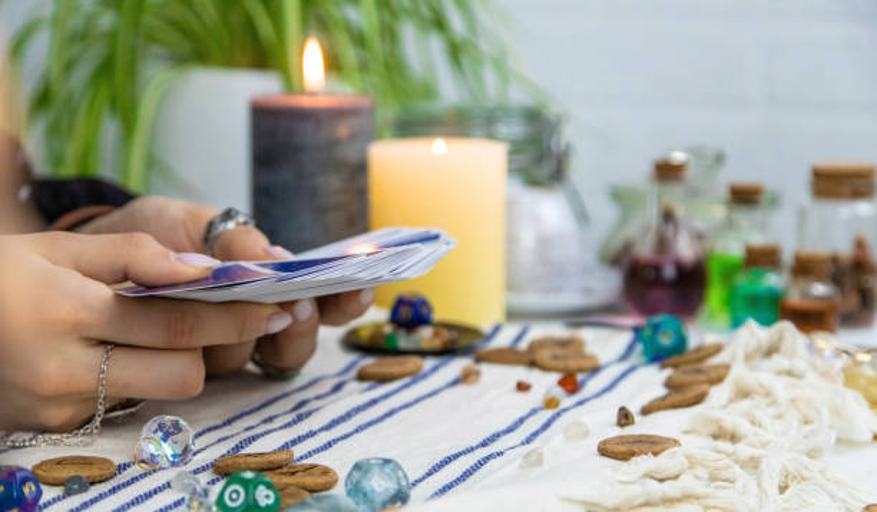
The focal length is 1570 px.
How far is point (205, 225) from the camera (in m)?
0.771
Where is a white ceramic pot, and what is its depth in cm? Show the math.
Location: (209, 135)
Opposite edges: (191, 200), (228, 68)
Apparent size = sqrt((228 - 191)^2 + (200 - 68)^2) = 137 px
True size ≈ 8.7 cm
Distance from the camera = focal length * true size / apparent size = 1570 * 8.7 / 137 = 99.7 cm
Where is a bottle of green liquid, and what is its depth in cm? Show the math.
Location: (732, 248)
Opposite edges: (710, 323), (753, 184)
Apparent size = sqrt((753 - 710)^2 + (323 - 184)^2) = 145 px
True size ≈ 8.6 cm
Distance from the camera = focal length * true size / apparent size = 1570 * 8.6 / 145 = 93.1 cm
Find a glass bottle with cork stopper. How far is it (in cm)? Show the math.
Location: (667, 250)
Opposite edges: (664, 311), (671, 152)
Apparent size = sqrt((671 - 664)^2 + (311 - 152)^2) = 159 px
True size ≈ 9.0 cm
Distance from the camera = focal length * true size / apparent size = 1570 * 9.0 / 159 = 88.9 cm
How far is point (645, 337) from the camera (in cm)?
78.2
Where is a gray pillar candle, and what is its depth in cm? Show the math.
Location: (310, 167)
Opposite edges: (305, 248), (314, 95)
Apparent size = sqrt((314 - 305)^2 + (248 - 95)^2) = 153 px
True size ≈ 8.5 cm
Distance from the camera = focal length * true size / apparent size = 1570 * 8.5 / 153 = 87.2 cm
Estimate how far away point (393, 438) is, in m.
0.667
